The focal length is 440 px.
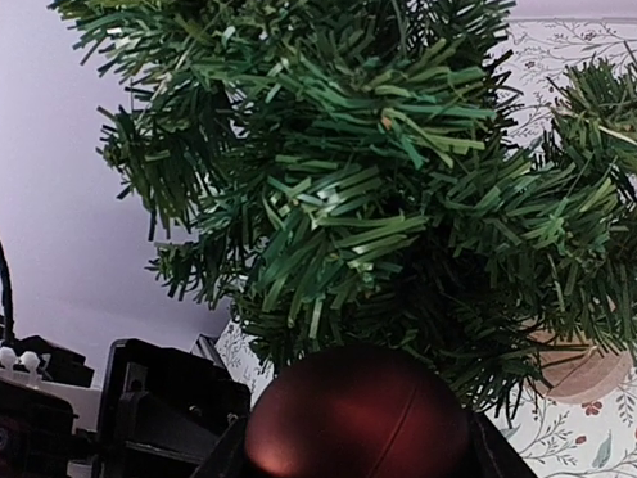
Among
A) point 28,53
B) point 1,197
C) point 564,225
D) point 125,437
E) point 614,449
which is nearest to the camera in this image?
point 564,225

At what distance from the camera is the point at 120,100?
615 millimetres

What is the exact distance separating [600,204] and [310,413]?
87 mm

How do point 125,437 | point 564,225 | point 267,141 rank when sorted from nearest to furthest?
point 564,225, point 267,141, point 125,437

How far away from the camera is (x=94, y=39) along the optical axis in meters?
0.117

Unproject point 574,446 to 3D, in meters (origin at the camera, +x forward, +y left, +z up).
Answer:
(0.287, -0.203, -0.173)

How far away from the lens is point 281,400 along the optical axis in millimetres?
76

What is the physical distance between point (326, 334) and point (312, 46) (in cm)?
8.7

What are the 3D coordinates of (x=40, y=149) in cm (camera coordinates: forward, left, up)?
(57.7, 43.4, 13.0)

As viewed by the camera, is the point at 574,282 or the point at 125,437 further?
the point at 125,437

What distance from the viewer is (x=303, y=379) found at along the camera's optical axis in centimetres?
7.8

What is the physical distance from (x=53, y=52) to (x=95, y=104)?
110 millimetres

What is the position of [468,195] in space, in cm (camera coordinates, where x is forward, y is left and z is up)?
(12.3, -4.4, 1.2)

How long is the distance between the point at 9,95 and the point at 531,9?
0.802m

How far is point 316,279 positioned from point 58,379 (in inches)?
9.03

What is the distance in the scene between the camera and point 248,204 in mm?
144

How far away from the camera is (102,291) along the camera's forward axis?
2.298ft

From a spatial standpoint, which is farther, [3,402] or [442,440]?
[3,402]

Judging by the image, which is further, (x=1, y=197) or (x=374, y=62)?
(x=1, y=197)

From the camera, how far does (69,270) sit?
66.2cm

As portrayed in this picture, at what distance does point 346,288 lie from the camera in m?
0.105

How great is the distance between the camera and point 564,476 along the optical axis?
0.922 ft

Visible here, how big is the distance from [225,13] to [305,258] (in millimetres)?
67
